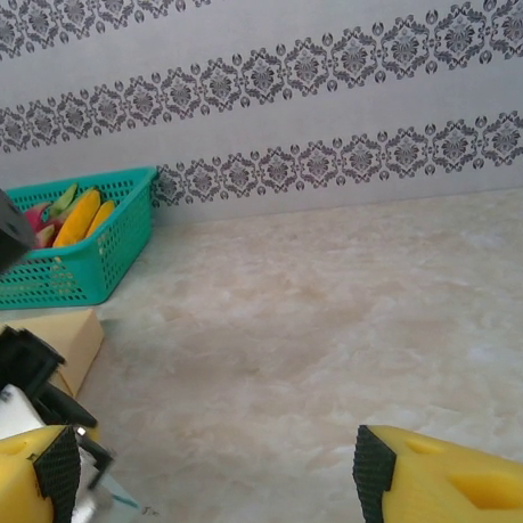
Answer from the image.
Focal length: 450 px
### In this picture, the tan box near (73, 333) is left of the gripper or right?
left

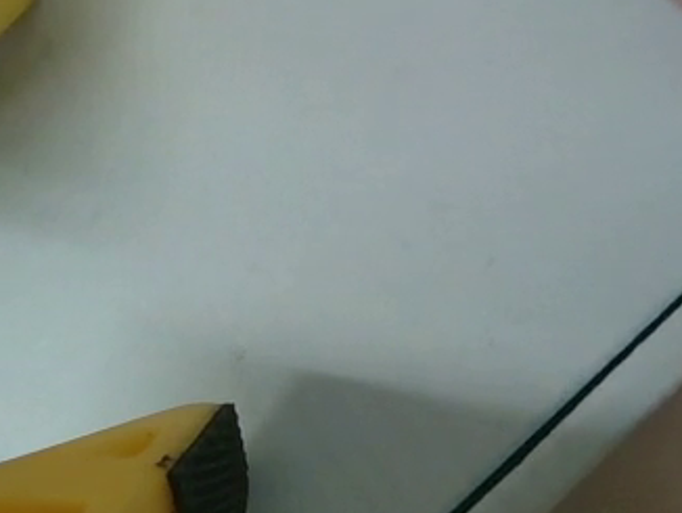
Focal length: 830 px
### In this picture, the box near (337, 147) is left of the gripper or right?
left

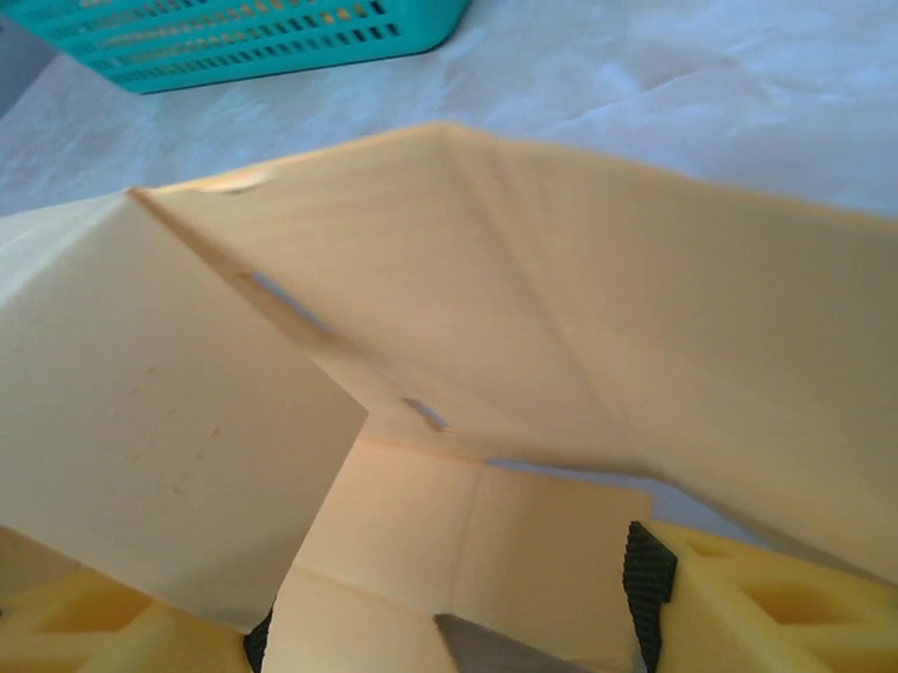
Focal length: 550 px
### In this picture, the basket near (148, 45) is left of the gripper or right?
left

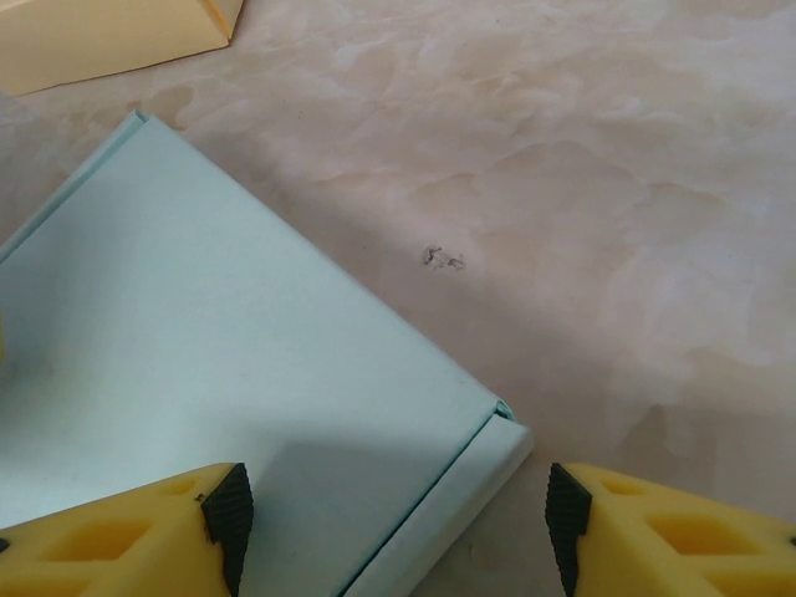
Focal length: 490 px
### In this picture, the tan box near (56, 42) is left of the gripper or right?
left

